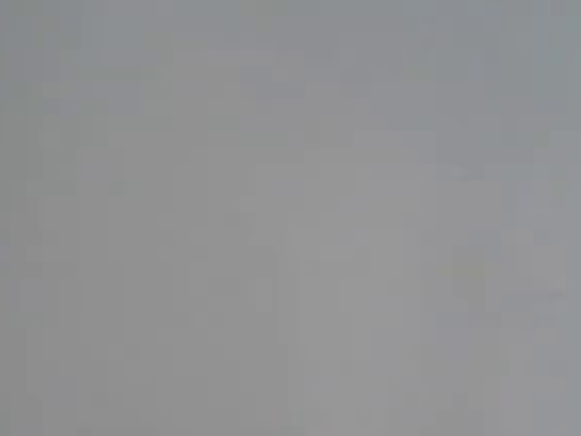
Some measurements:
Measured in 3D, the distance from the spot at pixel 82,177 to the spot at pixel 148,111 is 6cm.
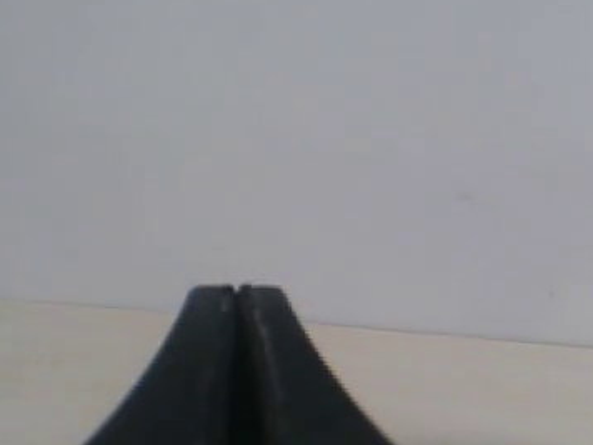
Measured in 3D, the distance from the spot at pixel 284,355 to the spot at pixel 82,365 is 56cm.
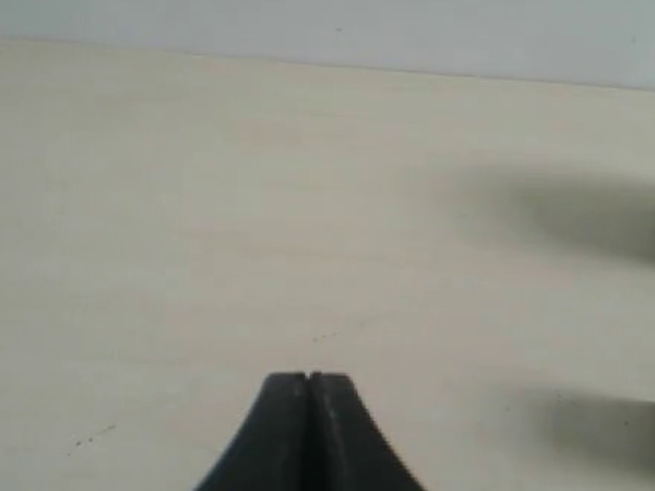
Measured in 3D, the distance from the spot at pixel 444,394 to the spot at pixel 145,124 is 32cm.
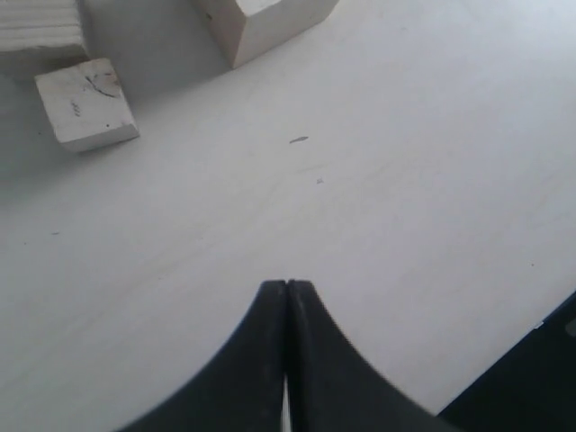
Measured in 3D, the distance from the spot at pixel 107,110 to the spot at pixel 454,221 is 25cm.
